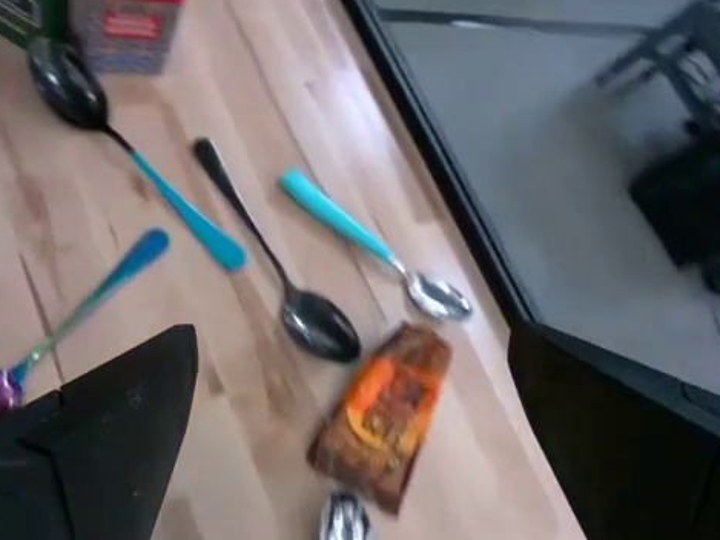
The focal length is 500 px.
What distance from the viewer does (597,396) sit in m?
0.088

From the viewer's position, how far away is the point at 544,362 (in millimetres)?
104

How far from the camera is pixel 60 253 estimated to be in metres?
0.295

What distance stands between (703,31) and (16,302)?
9.596ft

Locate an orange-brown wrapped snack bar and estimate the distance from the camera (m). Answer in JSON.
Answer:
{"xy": [386, 407], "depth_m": 0.360}

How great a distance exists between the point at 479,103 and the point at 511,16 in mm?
800

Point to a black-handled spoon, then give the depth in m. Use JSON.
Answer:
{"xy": [289, 284], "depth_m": 0.370}

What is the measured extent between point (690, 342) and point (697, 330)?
0.388 feet

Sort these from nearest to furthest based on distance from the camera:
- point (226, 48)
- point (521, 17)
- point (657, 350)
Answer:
point (226, 48) → point (657, 350) → point (521, 17)

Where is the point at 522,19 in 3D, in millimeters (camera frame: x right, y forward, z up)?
(849, 2679, 1319)

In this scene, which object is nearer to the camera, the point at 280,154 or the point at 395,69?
the point at 280,154

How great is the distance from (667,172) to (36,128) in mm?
2734

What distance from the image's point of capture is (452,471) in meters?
0.388

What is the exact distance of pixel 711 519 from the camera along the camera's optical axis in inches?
2.69

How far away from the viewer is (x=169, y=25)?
0.339 meters

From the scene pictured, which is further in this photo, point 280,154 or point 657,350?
point 657,350

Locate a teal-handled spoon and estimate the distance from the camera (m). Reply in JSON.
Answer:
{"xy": [358, 244], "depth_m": 0.414}

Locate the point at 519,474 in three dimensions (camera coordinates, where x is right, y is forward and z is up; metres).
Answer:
(0.129, 0.420, -0.167)

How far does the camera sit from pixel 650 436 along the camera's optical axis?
0.078m

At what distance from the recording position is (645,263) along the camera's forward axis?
2.389m
